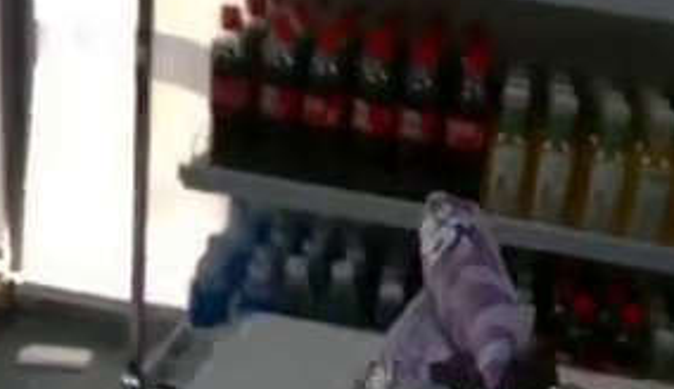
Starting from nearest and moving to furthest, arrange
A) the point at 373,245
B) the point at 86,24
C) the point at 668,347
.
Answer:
the point at 668,347, the point at 373,245, the point at 86,24

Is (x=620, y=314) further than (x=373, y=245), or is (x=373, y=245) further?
(x=373, y=245)

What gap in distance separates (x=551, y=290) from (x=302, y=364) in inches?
29.29

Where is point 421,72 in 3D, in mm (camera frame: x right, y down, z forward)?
(127, -179, 1143)

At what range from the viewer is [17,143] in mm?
1998

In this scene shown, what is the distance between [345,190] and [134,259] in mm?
322

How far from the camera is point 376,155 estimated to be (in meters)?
1.190

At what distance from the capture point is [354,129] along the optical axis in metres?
1.178

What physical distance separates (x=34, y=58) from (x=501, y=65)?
3.858 feet

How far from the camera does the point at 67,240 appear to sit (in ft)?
6.913

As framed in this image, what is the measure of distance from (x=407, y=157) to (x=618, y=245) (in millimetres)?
342

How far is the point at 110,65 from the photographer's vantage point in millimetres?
1922

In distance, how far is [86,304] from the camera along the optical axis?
2174 millimetres

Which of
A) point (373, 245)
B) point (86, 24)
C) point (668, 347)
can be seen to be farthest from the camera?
point (86, 24)

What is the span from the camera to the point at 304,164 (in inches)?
48.19

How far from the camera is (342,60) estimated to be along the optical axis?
1.166 metres

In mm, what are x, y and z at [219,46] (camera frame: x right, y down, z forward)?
(-174, -226, 1227)

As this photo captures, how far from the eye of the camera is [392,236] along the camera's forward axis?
1.410m

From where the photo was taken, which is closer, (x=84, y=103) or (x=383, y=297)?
(x=383, y=297)

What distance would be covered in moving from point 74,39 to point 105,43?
7.5 cm

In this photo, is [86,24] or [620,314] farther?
[86,24]

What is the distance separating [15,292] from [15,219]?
0.236 metres

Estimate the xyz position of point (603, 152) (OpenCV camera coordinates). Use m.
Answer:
(0.395, -0.061, 1.114)
